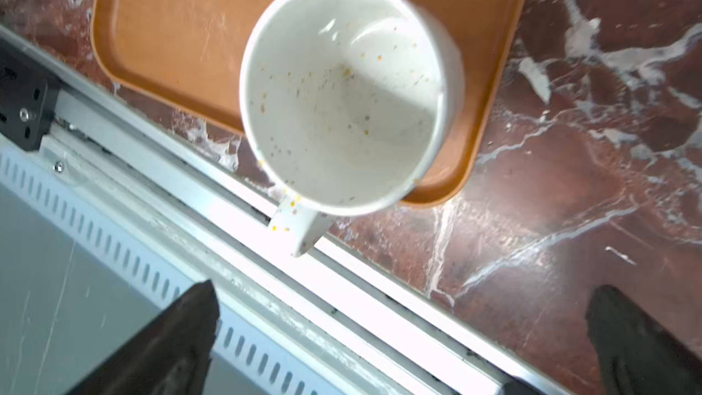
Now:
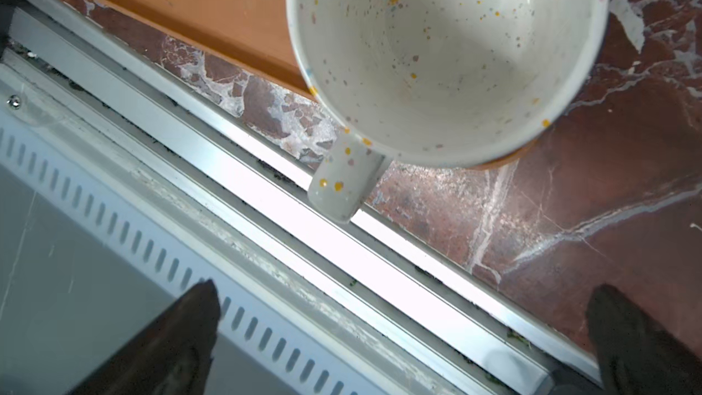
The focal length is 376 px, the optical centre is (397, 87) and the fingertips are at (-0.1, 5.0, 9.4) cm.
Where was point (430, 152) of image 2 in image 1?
[346, 203]
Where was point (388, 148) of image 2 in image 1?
[313, 202]
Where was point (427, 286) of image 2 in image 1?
[396, 312]
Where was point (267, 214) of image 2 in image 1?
[260, 253]
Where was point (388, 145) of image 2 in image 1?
[313, 200]
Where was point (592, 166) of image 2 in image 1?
[520, 200]
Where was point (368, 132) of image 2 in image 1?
[300, 190]
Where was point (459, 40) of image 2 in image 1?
[399, 102]
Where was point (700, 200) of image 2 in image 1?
[611, 226]
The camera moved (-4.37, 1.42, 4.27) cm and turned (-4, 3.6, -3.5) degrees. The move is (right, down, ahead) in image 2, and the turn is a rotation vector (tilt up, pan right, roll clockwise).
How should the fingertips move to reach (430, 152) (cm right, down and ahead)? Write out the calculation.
Match in image 1: (346, 203)
Lens distortion: small
Corrected for the turn = (346, 203) rotated by (4, -3.6, 3.5) degrees = (317, 172)
Shift in x = 317 - 430 = -113 px
Pixels from centre = 317 - 397 = -80 px
Depth = (focal length * move right - pixels from centre * move ahead) / shift = (376 * (-4.37) - (-80) * 4.27) / (-113) = (-1643.12 - (-341.6)) / (-113) = -1301.52 / (-113) = 11.5 cm
Right of the camera = (x - centre x) * depth / focal length = (430 - 397) * 11.5 / 376 = 1.0 cm
Down from the camera = (y - centre y) * depth / focal length = (152 - 87) * 11.5 / 376 = 2.0 cm
Offset = (right, down, depth) - fingertips = (1.0, 2.0, 11.5) - (-0.1, 5.0, 9.4) = (1.1, -3.0, 2.1) cm
Between the fingers? no
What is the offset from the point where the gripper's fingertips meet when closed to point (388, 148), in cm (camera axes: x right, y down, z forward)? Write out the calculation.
Match in image 1: (313, 202)
Lens distortion: small
Corrected for the turn = (313, 202) rotated by (4, -3.6, 3.5) degrees = (283, 170)
Shift in x = 283 - 388 = -105 px
Pixels from centre = 283 - 397 = -114 px
Depth = (focal length * move right - pixels from centre * move ahead) / shift = (376 * (-4.37) - (-114) * 4.27) / (-105) = (-1643.12 - (-486.78)) / (-105) = -1156.34 / (-105) = 11.0 cm
Right of the camera = (x - centre x) * depth / focal length = (388 - 397) * 11.0 / 376 = -0.3 cm
Down from the camera = (y - centre y) * depth / focal length = (148 - 87) * 11.0 / 376 = 1.8 cm
Offset = (right, down, depth) - fingertips = (-0.3, 1.8, 11.0) - (-0.1, 5.0, 9.4) = (-0.2, -3.2, 1.6) cm
Between the fingers? no
